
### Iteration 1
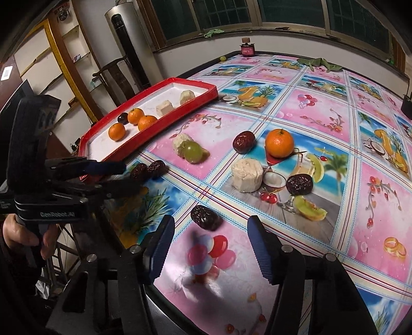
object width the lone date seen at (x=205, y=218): 1.8 cm

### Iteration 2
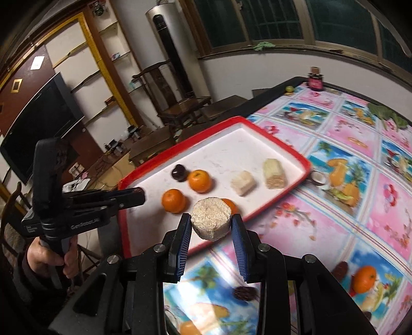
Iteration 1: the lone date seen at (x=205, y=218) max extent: 3.0 cm
